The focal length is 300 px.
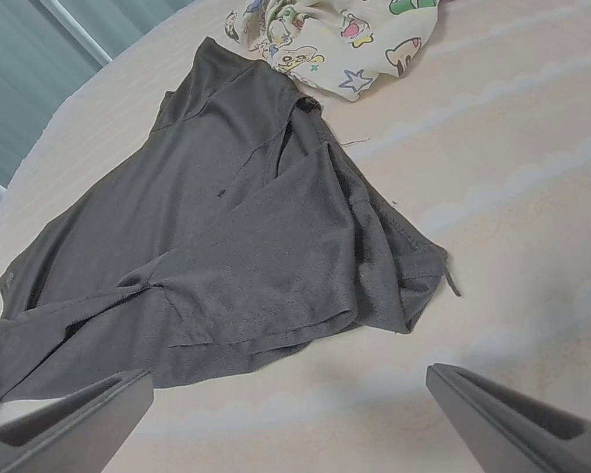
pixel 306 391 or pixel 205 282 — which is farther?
pixel 205 282

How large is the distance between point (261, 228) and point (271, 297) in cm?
5.2

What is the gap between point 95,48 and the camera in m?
1.241

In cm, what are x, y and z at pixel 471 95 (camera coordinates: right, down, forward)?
(13.5, -10.5, 19.7)

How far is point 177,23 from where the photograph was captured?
2.662 ft

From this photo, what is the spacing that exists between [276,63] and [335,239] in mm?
195

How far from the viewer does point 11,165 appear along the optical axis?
1.705 metres

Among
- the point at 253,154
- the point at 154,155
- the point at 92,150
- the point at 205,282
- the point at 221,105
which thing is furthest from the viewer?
the point at 92,150

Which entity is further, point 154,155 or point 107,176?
point 107,176

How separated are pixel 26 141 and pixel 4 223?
59.39 inches

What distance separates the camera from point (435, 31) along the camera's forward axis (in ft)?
0.823

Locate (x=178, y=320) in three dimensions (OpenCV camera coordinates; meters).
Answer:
(-0.083, 0.061, 0.203)

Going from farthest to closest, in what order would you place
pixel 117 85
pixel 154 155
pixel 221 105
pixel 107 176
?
pixel 117 85 > pixel 107 176 > pixel 154 155 > pixel 221 105

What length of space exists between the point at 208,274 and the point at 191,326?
0.124 ft

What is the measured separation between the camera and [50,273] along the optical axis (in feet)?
1.117

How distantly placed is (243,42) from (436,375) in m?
0.452

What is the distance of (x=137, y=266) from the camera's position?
257 millimetres

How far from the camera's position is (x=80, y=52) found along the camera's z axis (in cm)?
123.8

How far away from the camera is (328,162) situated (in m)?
0.192

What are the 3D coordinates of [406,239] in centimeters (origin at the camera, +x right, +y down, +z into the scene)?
(6.2, 0.2, 16.4)

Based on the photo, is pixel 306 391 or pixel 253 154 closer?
pixel 306 391

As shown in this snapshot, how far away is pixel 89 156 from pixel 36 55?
149.7 centimetres

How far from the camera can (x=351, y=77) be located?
0.735ft
